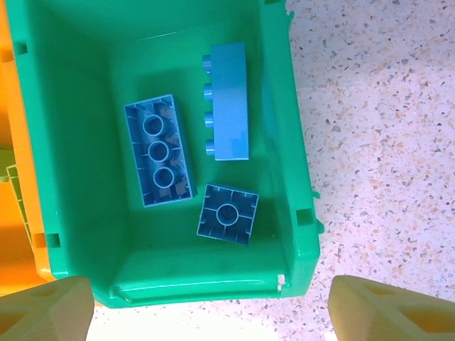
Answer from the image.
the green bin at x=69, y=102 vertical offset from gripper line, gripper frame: 36mm up.
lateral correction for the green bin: Left.
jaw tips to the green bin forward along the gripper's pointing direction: 91mm.
